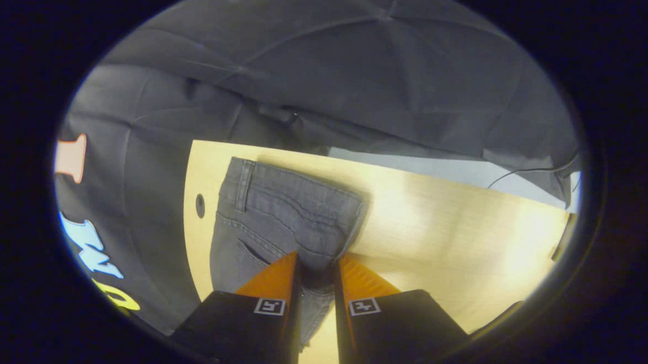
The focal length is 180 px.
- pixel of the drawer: No drawer in view.
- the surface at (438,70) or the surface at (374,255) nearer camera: The surface at (374,255).
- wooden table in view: YES.
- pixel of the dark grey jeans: (279,210)
